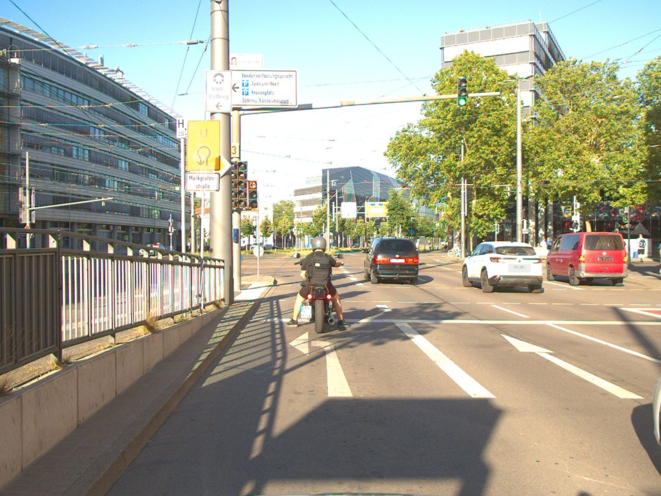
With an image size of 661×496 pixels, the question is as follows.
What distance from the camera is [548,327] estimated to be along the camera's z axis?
12416 mm

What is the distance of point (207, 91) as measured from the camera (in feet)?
49.7

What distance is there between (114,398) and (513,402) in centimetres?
370

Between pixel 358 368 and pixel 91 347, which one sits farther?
pixel 358 368

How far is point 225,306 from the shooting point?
1373 centimetres

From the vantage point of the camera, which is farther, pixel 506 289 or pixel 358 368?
pixel 506 289

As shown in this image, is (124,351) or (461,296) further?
(461,296)

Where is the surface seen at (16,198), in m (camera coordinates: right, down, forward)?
(-36.59, -5.46, 78.06)

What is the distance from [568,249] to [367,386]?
2147cm

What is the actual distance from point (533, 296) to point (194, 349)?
44.0 feet

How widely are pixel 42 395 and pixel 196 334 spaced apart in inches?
223

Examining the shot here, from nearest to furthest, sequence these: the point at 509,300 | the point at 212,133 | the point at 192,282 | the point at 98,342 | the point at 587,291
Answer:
the point at 98,342, the point at 192,282, the point at 212,133, the point at 509,300, the point at 587,291

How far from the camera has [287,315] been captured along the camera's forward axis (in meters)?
13.9

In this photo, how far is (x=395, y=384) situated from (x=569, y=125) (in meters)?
71.7

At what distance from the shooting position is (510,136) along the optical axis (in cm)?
6737

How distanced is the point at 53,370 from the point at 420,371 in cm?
449

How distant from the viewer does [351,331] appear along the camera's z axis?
11564 mm

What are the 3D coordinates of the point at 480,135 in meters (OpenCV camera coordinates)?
(14.96, -10.69, 67.05)

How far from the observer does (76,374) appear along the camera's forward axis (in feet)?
16.1

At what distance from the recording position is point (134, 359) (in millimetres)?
6504

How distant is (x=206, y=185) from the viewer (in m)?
11.7

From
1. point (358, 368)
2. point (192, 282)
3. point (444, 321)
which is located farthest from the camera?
point (444, 321)

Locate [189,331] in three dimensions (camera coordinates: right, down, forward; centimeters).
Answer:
(-201, 112, 954)
